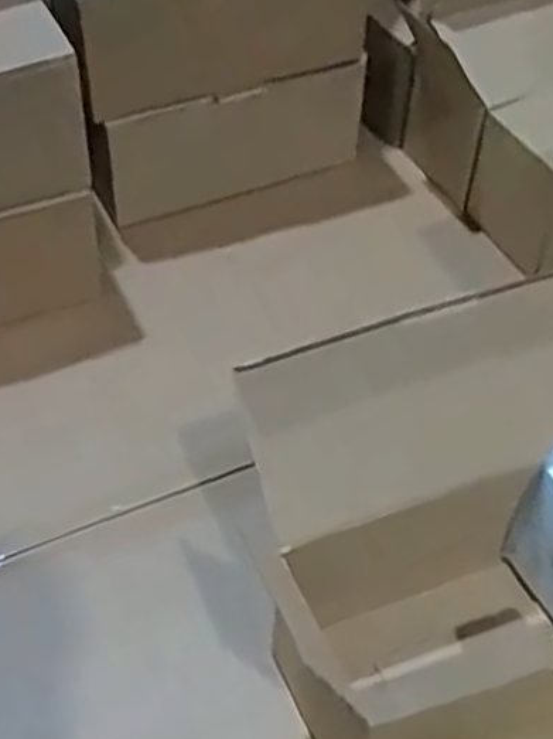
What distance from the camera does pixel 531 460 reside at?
1.624 feet

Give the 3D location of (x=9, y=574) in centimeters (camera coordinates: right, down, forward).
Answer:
(-15.7, 12.0, 54.7)

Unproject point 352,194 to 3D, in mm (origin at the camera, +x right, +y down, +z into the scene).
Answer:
(64, -152, 844)

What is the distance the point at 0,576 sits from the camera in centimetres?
54.5

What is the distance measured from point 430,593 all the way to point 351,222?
0.321 metres

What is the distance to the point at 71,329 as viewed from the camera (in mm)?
699

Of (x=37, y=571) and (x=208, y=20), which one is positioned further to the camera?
(x=208, y=20)

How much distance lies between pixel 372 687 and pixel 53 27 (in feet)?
1.364

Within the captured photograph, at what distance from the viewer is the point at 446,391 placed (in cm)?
47.7

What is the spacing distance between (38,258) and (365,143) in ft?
1.038

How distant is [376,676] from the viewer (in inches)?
20.04

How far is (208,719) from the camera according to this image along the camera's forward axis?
50.2 cm

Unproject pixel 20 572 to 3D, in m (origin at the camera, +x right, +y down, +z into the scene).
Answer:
(-0.151, 0.120, 0.549)

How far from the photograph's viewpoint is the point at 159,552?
22.04 inches

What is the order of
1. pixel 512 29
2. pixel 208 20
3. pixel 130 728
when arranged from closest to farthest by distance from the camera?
1. pixel 130 728
2. pixel 208 20
3. pixel 512 29

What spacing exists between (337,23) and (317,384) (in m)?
0.381

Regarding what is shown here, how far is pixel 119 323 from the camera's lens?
27.92 inches

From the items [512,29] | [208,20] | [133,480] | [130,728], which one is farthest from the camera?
[512,29]

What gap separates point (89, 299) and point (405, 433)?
30.7 cm

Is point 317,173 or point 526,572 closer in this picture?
point 526,572

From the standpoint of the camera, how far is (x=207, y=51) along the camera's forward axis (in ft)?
2.250

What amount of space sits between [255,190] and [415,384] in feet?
1.242

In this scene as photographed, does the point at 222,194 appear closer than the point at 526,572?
No
